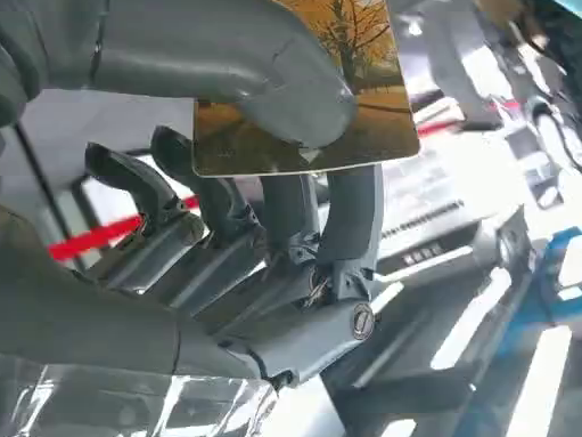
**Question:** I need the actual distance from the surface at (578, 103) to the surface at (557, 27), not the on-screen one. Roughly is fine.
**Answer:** The segment joining the surface at (578, 103) and the surface at (557, 27) has a length of 0.3 metres.

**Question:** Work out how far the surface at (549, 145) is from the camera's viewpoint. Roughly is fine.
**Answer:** The surface at (549, 145) appears at a camera distance of 1.9 metres.

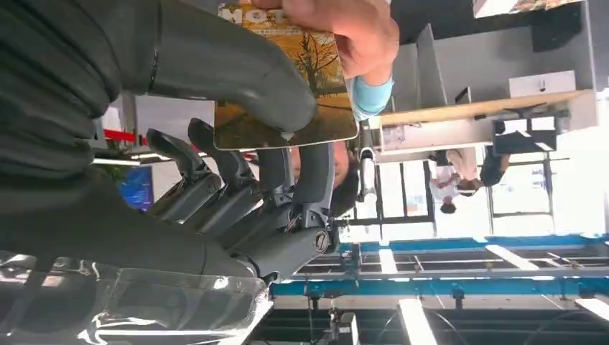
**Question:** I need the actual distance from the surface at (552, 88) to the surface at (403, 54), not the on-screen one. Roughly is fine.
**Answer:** The segment joining the surface at (552, 88) and the surface at (403, 54) has a length of 1.2 metres.

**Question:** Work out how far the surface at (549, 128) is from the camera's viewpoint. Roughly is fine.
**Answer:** The surface at (549, 128) appears at a camera distance of 2.7 metres.

